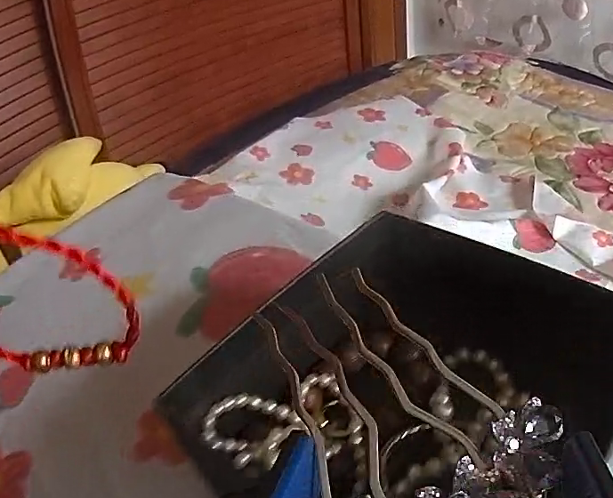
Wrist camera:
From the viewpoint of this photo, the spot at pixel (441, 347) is 22.4 cm away.
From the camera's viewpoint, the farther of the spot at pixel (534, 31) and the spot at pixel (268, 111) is the spot at pixel (534, 31).
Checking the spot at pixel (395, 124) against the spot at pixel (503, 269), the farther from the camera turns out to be the spot at pixel (395, 124).
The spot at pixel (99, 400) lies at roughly 25.2 cm from the camera.
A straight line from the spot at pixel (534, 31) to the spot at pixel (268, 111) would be 126.7 cm long.
